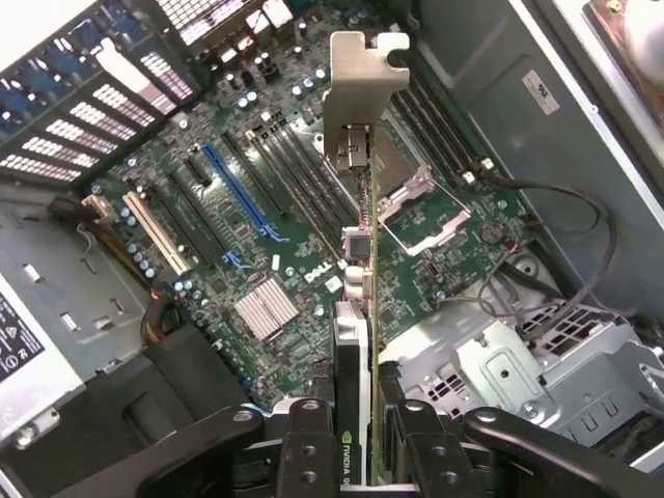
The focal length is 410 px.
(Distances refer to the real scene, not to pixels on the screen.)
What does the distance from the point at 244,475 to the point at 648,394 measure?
0.31m

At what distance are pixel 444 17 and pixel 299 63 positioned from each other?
0.429 ft

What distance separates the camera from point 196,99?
14.63 inches

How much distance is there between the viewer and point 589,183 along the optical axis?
27.4 centimetres

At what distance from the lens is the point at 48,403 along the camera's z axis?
23.3 centimetres

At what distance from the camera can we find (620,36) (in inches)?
8.82

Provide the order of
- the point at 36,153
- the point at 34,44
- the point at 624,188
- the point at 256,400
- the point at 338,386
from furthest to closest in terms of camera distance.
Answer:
1. the point at 256,400
2. the point at 36,153
3. the point at 624,188
4. the point at 34,44
5. the point at 338,386

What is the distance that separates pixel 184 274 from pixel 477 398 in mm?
271

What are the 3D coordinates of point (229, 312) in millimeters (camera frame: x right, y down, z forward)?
(-94, 54, 378)

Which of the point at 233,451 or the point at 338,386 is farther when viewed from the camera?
the point at 338,386

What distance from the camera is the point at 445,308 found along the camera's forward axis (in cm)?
38.7

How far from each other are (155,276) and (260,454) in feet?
1.03

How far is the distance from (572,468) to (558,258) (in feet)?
1.15

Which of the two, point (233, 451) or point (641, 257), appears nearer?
point (233, 451)

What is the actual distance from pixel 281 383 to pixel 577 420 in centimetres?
24.4

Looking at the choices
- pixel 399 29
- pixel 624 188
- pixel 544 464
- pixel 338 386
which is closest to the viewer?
pixel 544 464

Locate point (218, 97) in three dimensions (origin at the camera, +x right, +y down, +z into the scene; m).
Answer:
(-0.103, -0.143, 0.371)

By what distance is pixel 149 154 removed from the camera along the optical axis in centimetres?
37.3

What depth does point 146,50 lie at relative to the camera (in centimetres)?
27.2

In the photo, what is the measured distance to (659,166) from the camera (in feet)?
0.74

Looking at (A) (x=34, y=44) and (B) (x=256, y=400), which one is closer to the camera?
(A) (x=34, y=44)

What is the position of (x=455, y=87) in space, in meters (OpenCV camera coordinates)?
(0.110, -0.147, 0.359)

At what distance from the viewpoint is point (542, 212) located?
361 millimetres
